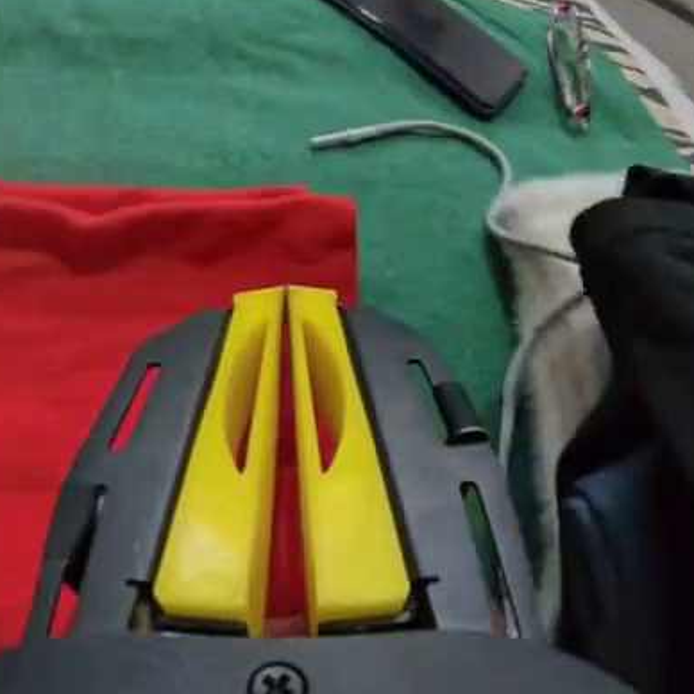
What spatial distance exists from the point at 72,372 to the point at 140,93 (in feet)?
0.581

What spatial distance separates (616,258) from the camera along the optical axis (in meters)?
0.152

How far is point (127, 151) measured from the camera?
0.234 meters

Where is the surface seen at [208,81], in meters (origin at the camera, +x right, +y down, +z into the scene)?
(-0.083, -0.163, 0.272)

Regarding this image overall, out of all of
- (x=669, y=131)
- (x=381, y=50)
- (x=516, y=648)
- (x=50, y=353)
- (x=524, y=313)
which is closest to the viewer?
(x=516, y=648)

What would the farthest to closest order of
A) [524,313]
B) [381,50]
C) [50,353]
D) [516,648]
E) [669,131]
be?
1. [669,131]
2. [381,50]
3. [524,313]
4. [50,353]
5. [516,648]

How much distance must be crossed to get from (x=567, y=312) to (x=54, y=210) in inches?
9.28

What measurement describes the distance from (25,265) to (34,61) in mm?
165

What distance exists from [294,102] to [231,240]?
128 millimetres

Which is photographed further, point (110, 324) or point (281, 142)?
point (281, 142)

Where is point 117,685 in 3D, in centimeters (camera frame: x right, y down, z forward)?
(-2.4, 3.7, 4.4)

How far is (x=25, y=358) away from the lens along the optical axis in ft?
0.567

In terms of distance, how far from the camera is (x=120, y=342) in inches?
7.40

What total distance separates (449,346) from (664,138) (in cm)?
36.4

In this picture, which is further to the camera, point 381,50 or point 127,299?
point 381,50

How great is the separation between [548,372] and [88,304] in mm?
210

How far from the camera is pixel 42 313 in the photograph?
0.594 feet

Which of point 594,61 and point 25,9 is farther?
point 594,61

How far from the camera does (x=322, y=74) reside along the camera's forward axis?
0.302 metres

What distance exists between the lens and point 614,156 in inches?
14.53

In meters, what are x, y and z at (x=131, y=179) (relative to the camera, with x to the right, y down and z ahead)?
(-0.108, -0.084, 0.228)

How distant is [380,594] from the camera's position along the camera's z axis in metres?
0.064

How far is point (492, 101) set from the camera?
33.2 centimetres
